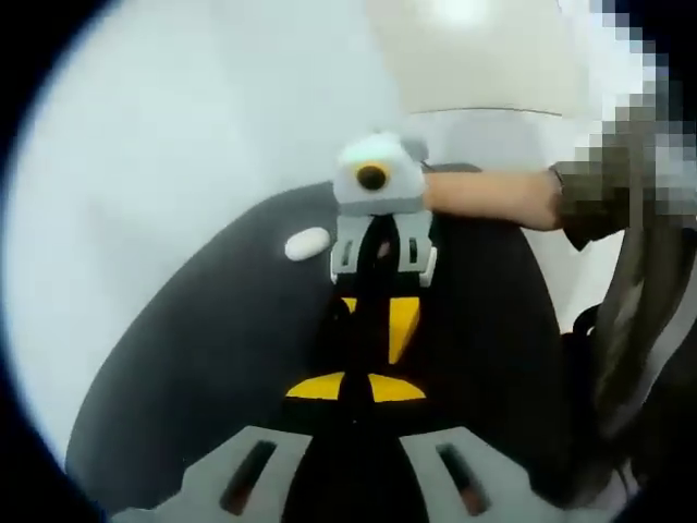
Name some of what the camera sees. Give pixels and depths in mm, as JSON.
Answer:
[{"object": "dark table", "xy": [196, 360], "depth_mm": 199}]

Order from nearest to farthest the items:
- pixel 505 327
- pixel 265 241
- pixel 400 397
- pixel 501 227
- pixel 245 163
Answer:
1. pixel 400 397
2. pixel 505 327
3. pixel 501 227
4. pixel 265 241
5. pixel 245 163

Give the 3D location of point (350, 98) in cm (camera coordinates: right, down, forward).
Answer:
(-1.4, -45.2, 48.8)

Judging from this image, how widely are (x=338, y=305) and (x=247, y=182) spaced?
0.69 m

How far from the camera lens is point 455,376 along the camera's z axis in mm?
130

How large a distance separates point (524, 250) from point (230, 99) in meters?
0.86

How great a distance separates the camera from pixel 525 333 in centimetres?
13.3

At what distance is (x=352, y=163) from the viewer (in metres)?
0.17

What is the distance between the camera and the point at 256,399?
150 mm

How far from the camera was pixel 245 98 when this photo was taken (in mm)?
520

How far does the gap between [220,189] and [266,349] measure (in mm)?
592

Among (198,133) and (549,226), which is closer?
(549,226)

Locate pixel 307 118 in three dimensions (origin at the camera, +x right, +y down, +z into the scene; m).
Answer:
(-0.137, -0.433, 0.549)

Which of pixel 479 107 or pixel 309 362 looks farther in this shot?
pixel 479 107

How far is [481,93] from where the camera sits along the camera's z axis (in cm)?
38.0

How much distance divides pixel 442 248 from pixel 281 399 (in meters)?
0.22

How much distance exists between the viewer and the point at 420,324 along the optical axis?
17.4 centimetres

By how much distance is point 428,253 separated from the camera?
0.18 m
